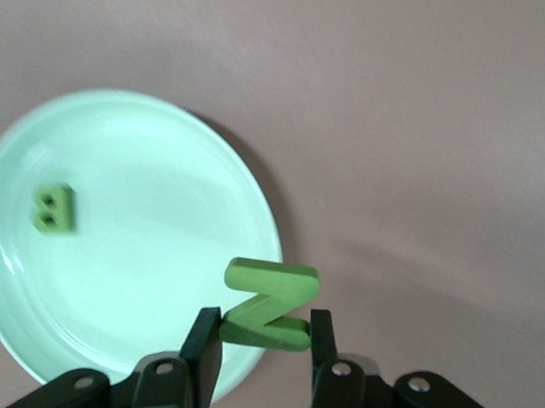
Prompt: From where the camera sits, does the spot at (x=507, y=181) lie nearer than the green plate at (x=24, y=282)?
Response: Yes

